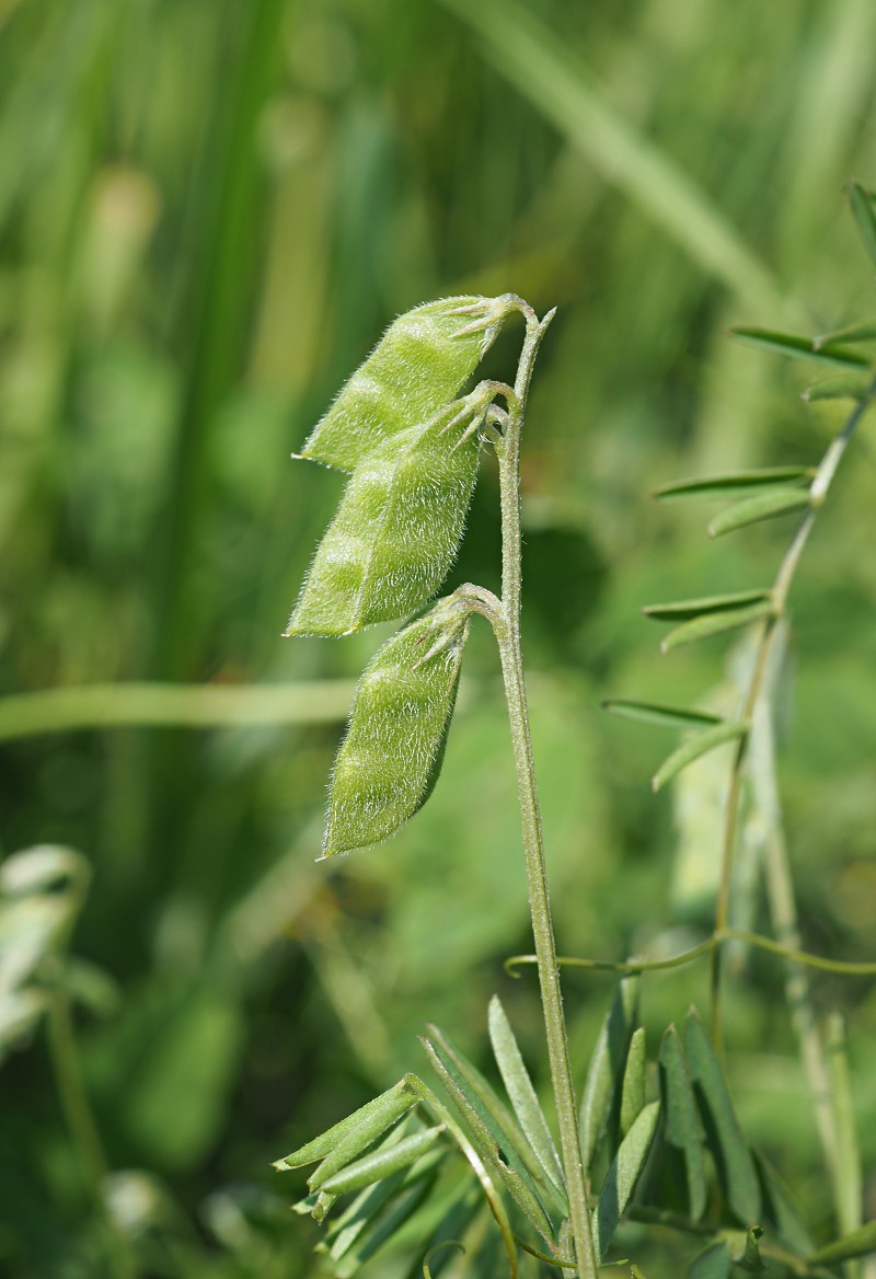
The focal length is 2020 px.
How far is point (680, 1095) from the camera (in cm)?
7.8
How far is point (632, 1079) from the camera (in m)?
0.07
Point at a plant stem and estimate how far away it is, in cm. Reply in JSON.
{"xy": [757, 671], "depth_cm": 8.4}
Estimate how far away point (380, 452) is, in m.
0.07
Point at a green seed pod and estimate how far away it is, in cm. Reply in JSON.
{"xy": [396, 730], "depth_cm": 6.7}
